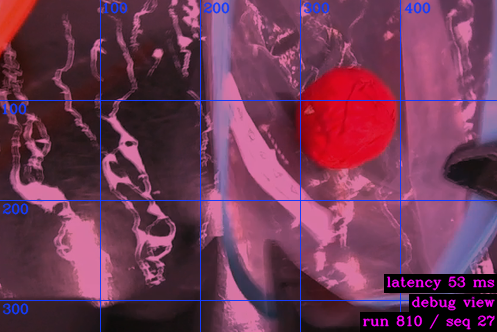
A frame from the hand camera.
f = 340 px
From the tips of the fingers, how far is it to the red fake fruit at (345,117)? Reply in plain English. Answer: About 10.9 centimetres from the red fake fruit at (345,117).
